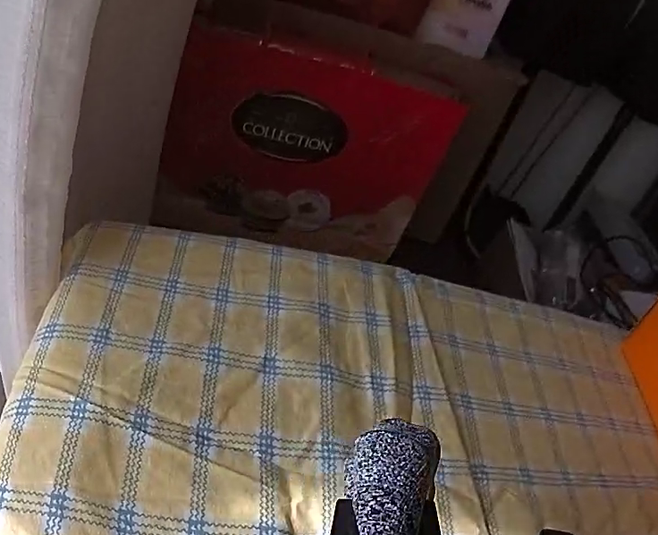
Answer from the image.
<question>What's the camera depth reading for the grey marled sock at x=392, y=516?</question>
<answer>3.5 inches.</answer>
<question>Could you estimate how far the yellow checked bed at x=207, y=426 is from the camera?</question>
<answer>9.4 inches.</answer>
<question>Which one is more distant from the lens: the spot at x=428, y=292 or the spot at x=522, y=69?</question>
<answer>The spot at x=522, y=69.</answer>
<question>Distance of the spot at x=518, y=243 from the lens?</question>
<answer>28.0 inches.</answer>
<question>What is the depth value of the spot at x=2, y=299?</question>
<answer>10.4 inches.</answer>
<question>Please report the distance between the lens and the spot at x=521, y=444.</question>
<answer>11.2 inches.</answer>
